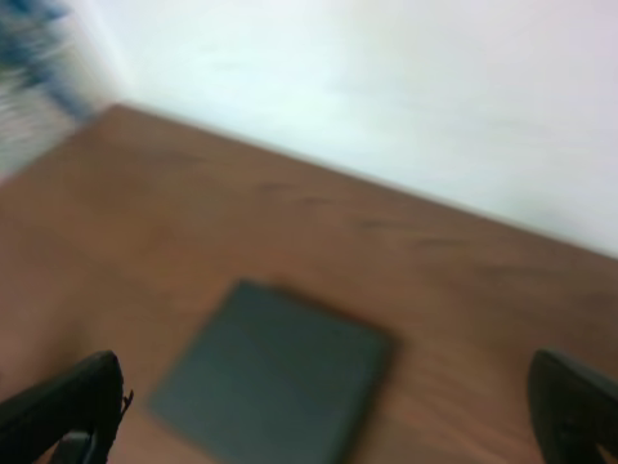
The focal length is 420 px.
- depth from camera for the spot at pixel (x=598, y=290)
Measure in cm. Tell me briefly.
- Approximately 54.9 centimetres.
- What's the camera depth reading for the spot at pixel (x=63, y=45)? Measure in cm. Tell me briefly.
- It's 91.6 centimetres away.
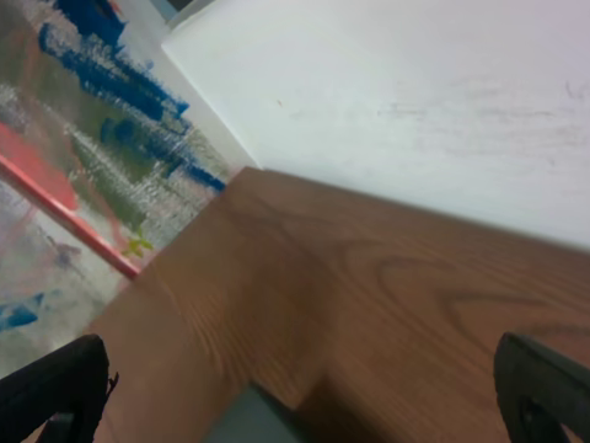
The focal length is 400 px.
- depth from camera for the spot at pixel (x=462, y=42)
Measure in cm. Tell me briefly.
- Approximately 35.7 centimetres.
- What's the camera depth reading for the spot at pixel (x=216, y=243)? Measure in cm. Tell me briefly.
- It's 85.8 centimetres away.
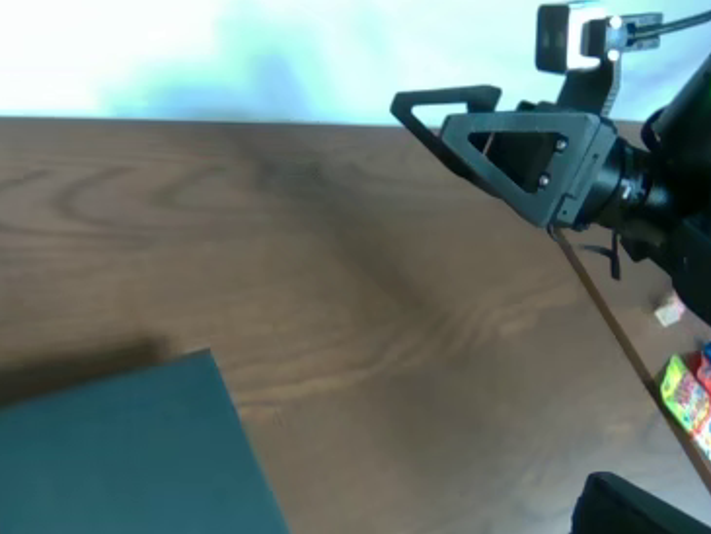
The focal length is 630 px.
- depth from camera for the spot at pixel (x=353, y=14)
Measure in cm. Tell me briefly.
- Approximately 73.3 centimetres.
- What's the camera depth reading for the spot at pixel (x=104, y=429)? Measure in cm. Tell me briefly.
- It's 41.1 centimetres away.
